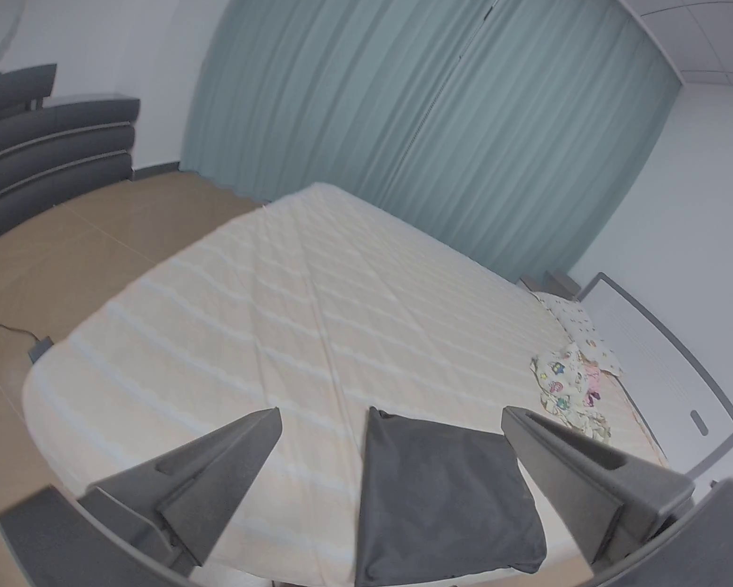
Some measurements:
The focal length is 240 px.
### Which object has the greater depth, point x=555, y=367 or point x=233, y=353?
Point x=555, y=367 is farther.

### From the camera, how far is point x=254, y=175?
Looks like 65.1 inches.

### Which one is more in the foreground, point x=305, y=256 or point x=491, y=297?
The closer one is point x=305, y=256.

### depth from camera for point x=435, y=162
57.6 inches.

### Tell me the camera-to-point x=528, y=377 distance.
Roughly 24.9 inches from the viewpoint.

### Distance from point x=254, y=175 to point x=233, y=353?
Somewhere around 69.4 inches.

